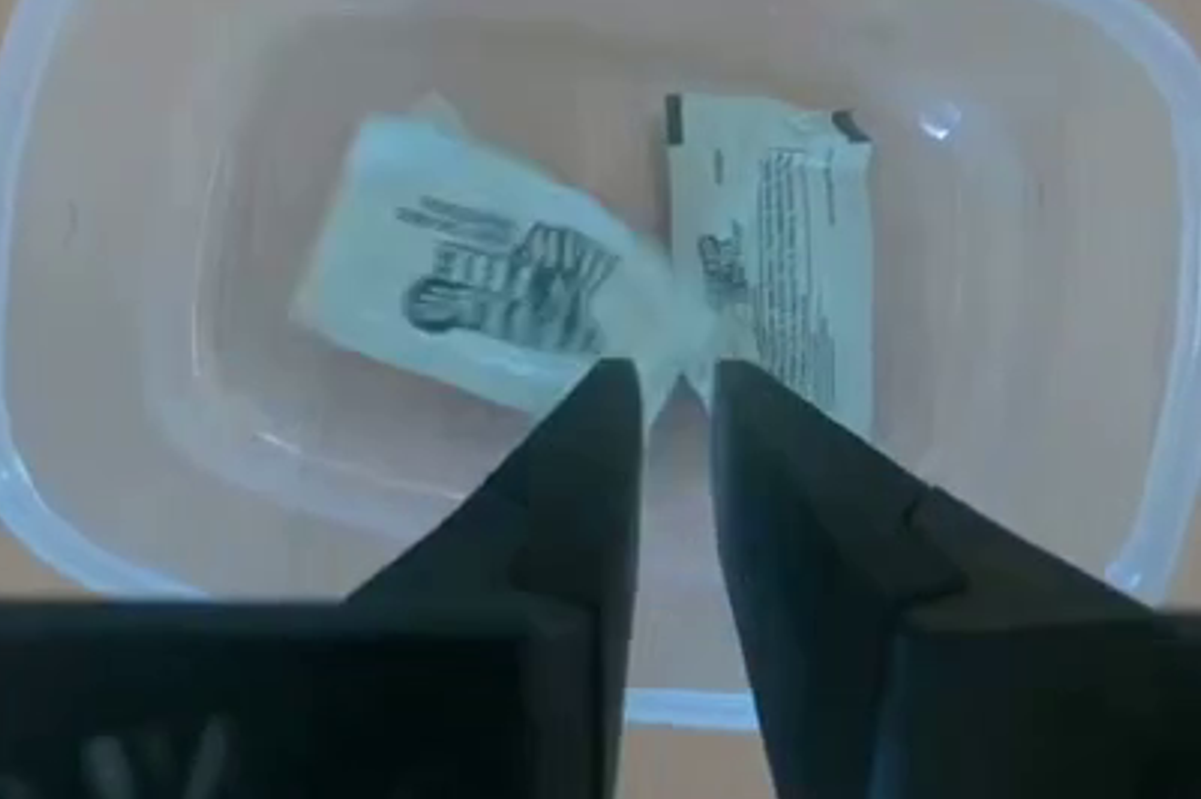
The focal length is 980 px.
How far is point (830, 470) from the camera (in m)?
0.078
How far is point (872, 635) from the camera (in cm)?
6.1
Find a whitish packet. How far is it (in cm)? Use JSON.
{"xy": [773, 235], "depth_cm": 14.5}
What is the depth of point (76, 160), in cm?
15.0
